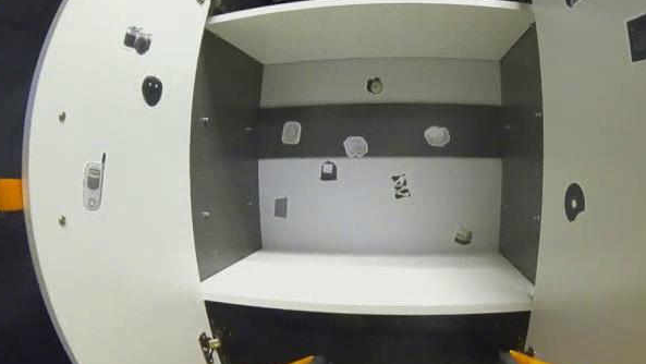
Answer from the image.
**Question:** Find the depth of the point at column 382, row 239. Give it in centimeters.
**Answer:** roughly 68.3 centimetres

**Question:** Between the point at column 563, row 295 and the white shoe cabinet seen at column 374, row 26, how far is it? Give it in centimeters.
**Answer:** roughly 51.8 centimetres

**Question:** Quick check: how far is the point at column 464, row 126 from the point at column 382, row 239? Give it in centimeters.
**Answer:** roughly 30.5 centimetres

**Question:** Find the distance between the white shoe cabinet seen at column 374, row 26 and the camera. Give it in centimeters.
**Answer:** roughly 52.0 centimetres

